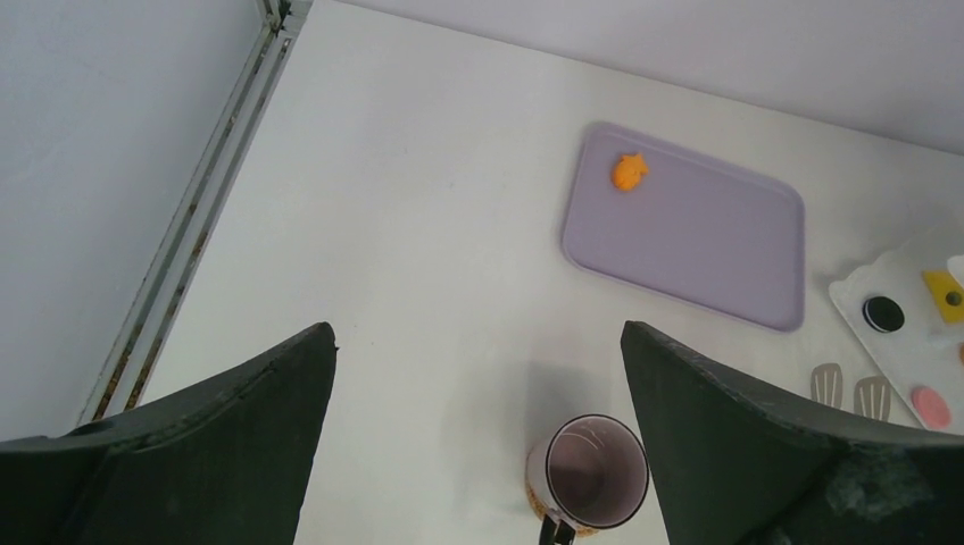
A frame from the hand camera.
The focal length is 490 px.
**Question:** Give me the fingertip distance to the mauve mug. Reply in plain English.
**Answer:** 38.6 cm, roughly.

